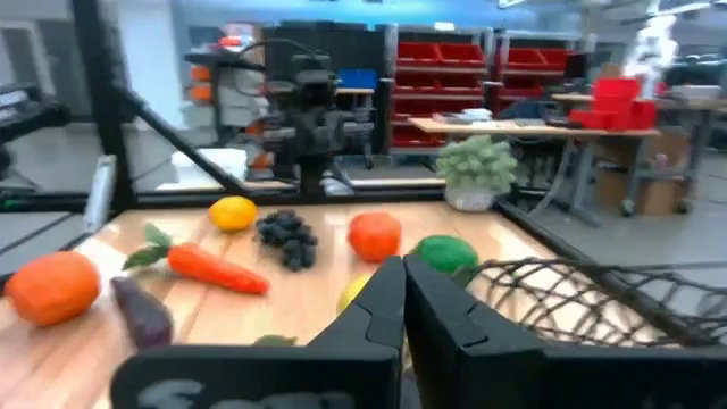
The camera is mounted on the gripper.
- point column 479, row 71 distance from lens (m): 4.4
- depth of point column 533, row 158 (m): 3.2
- foreground pick, point column 244, row 119 vs point column 426, row 240: point column 426, row 240
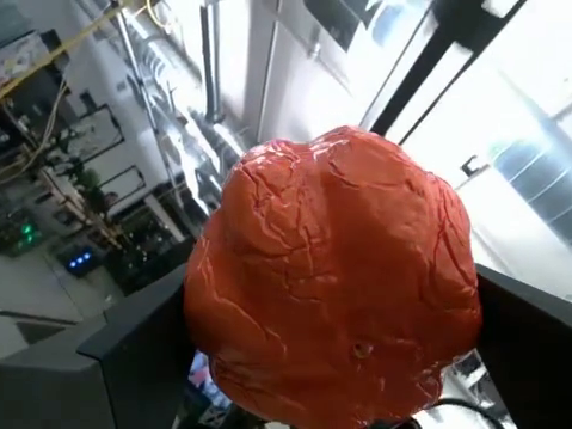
- point column 275, row 73 distance from lens (m): 3.5
- depth of point column 486, row 253 (m): 2.9
- foreground pick, point column 24, row 279 vs point column 178, row 184: point column 24, row 279
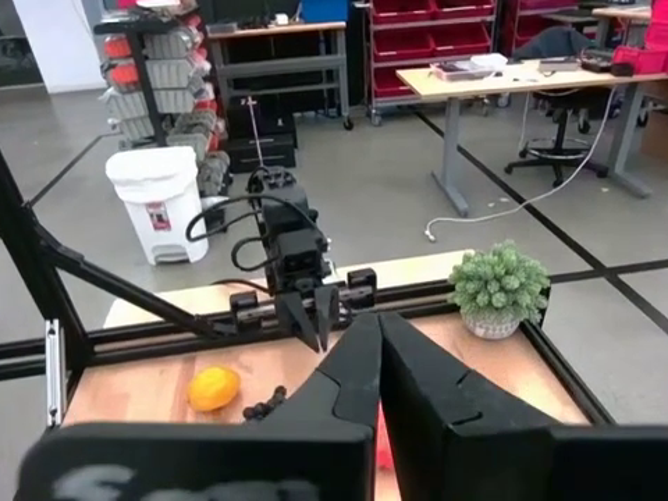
- point column 490, row 334 distance from lens (m): 0.7
- depth of point column 549, row 171 (m): 3.3
- foreground pick, point column 224, row 478 vs point column 159, row 242: point column 224, row 478
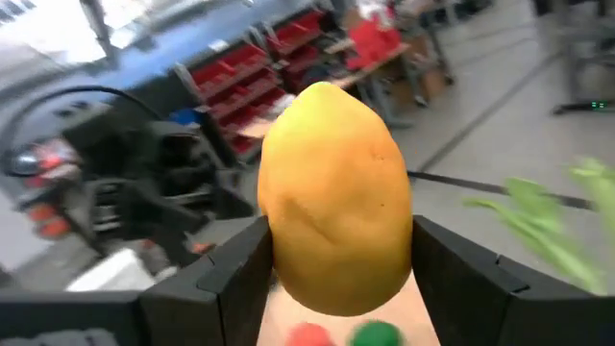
- point column 185, row 33 distance from lens (m): 4.4
- depth of point column 103, row 185 (m): 0.3
- foreground pick, point column 241, row 294 vs point column 276, row 71: point column 241, row 294
